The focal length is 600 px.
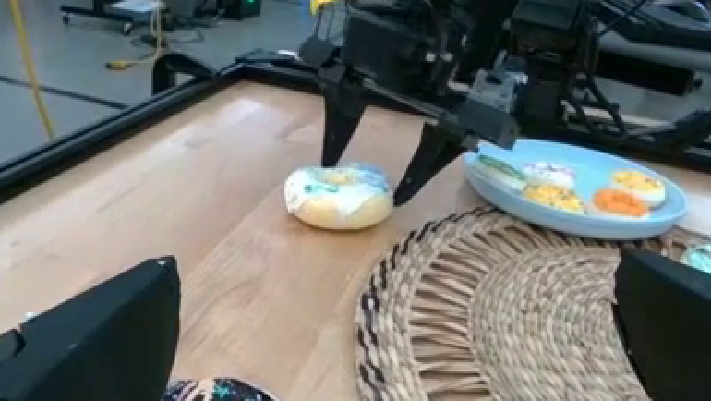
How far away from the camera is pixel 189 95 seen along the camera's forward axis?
2.084 feet

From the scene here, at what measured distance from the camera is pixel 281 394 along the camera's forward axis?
0.948ft

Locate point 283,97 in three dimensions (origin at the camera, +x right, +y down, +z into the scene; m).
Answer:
(-0.086, -0.122, 0.699)

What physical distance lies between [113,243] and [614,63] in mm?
822

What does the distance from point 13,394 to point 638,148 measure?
0.685 meters

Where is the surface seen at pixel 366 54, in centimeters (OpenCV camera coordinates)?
(0.7, -9.8, 39.6)

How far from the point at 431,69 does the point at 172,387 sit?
27.3 cm

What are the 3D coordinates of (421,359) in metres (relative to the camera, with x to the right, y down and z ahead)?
(0.034, 0.082, 0.319)

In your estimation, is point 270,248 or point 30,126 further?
point 30,126

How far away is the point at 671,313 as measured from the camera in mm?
91

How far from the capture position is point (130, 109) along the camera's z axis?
56.6 centimetres

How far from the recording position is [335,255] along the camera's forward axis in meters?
0.406

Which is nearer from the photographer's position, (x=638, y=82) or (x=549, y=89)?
(x=549, y=89)

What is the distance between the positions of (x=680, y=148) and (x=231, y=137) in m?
0.470

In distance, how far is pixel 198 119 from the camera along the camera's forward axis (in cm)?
60.6

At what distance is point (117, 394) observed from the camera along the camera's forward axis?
0.269 feet

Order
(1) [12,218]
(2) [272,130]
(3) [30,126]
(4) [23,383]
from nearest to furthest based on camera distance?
1. (4) [23,383]
2. (1) [12,218]
3. (2) [272,130]
4. (3) [30,126]

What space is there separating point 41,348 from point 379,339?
10.60 inches

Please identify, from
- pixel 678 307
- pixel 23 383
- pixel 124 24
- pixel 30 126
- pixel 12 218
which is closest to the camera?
pixel 23 383

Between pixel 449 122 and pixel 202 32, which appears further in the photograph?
pixel 202 32

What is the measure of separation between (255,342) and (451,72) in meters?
0.236

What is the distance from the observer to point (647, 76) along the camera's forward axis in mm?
918

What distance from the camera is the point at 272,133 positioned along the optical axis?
0.591 meters
